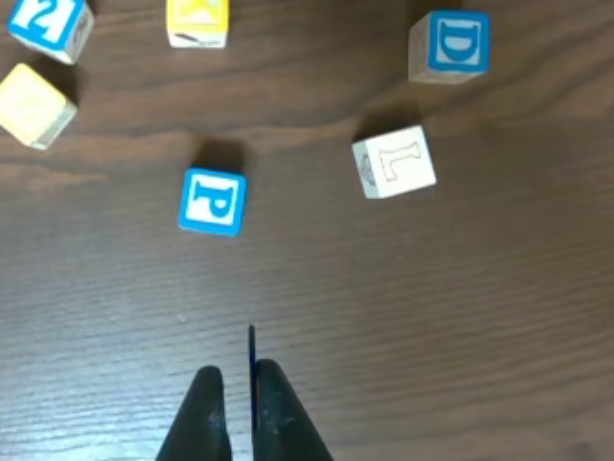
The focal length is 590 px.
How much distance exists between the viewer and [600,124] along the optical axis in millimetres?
357

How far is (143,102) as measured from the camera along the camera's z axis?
0.31 meters

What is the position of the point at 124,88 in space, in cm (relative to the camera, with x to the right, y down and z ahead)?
(-9.9, -7.7, 30.7)

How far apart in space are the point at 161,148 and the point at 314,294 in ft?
0.38

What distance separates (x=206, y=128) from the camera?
1.036 feet

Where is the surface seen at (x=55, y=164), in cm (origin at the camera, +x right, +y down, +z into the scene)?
(-13.5, -3.5, 30.1)

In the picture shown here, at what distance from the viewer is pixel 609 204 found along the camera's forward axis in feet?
1.18

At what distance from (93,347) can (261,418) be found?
0.856ft

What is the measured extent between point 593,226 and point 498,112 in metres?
0.09

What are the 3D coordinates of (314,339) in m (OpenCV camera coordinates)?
(0.003, 0.060, 0.332)

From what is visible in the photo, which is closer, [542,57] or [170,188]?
[170,188]

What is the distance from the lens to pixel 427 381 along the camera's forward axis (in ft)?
1.13

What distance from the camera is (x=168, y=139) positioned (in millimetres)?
312

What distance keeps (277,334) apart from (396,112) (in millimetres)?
139

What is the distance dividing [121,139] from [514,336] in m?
0.24

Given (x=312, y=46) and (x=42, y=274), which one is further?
(x=312, y=46)

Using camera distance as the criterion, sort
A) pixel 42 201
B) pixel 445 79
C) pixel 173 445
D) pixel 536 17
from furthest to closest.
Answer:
pixel 536 17 > pixel 445 79 > pixel 42 201 > pixel 173 445

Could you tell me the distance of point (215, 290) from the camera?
0.32 metres

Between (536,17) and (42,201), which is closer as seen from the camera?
(42,201)

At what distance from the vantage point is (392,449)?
0.34 meters

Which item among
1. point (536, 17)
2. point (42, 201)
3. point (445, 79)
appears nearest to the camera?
point (42, 201)

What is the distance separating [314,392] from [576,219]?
0.18 metres

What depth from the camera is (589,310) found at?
36.0 cm
